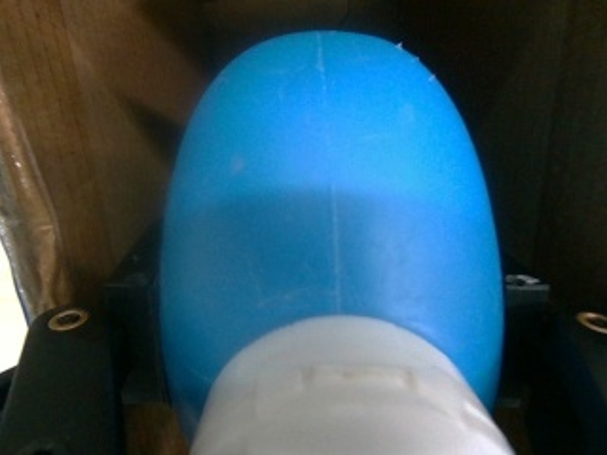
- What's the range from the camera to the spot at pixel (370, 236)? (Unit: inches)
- 2.7 inches
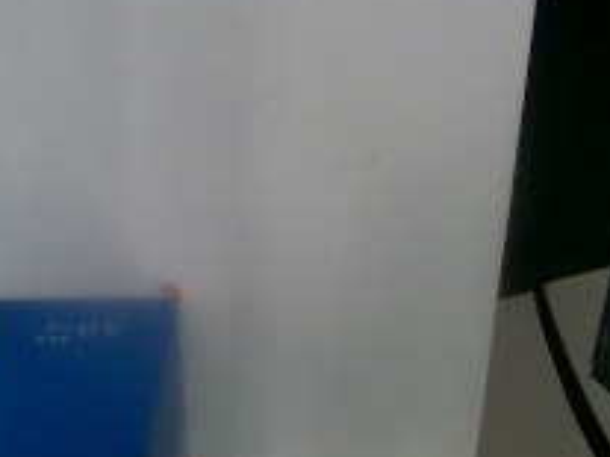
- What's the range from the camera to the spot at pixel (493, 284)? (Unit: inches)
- 11.5 inches
